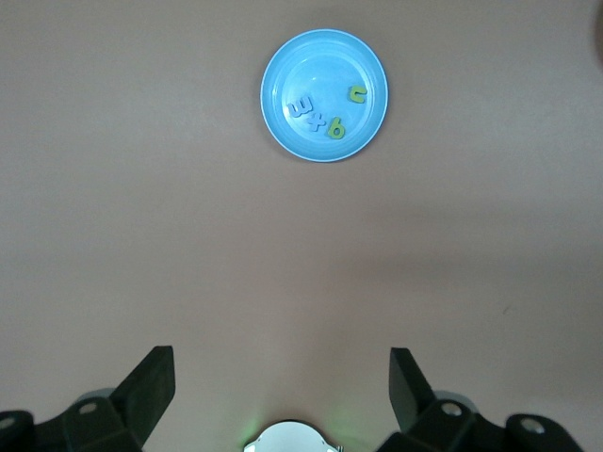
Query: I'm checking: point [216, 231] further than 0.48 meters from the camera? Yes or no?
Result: Yes.
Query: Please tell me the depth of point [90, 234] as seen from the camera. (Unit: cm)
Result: 65.0 centimeters.
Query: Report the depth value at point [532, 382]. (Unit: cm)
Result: 68.0 centimeters.
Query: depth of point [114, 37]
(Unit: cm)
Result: 58.5 centimeters.
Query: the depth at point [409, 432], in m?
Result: 0.090 meters.
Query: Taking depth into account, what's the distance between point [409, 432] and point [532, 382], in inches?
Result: 29.6 inches.
